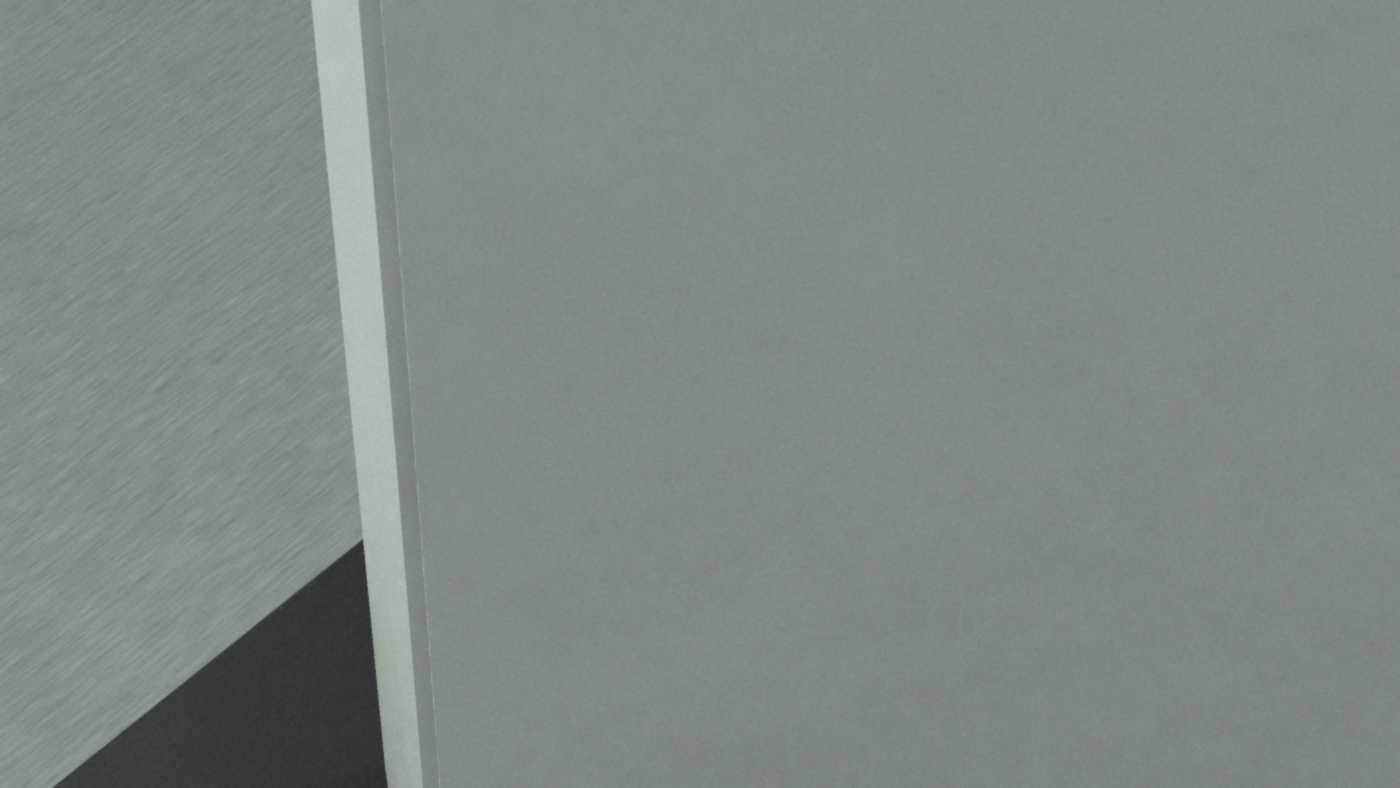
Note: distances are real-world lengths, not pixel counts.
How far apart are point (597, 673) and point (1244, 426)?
0.165 m

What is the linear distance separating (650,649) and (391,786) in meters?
0.464

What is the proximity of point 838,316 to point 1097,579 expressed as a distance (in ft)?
0.440

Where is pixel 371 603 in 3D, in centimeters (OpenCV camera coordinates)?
(-11.3, 7.2, 129.8)

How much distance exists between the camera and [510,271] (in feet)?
2.550

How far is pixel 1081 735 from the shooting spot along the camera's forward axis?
0.964m

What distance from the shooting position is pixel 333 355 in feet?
8.732

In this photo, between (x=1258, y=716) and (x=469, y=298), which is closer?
(x=469, y=298)

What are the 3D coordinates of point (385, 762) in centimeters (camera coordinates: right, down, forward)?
(-11.7, 13.7, 140.5)

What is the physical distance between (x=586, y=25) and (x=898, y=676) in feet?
0.846

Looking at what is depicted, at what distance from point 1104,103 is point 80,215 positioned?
204.0 cm

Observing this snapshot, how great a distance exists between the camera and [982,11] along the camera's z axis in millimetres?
738

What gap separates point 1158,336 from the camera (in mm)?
833

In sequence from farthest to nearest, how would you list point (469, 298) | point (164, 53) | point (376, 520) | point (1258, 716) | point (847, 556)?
point (164, 53) > point (376, 520) > point (1258, 716) > point (847, 556) > point (469, 298)

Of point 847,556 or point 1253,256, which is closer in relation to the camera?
point 1253,256

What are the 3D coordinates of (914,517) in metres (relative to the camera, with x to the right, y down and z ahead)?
(0.050, 0.029, 0.873)

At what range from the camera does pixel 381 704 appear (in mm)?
1343

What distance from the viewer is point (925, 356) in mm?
824

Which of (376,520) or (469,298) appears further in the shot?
(376,520)

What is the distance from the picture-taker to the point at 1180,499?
2.905ft

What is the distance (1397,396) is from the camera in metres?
0.867

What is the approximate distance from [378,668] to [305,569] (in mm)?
1245

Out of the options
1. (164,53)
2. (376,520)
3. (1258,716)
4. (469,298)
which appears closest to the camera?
(469,298)
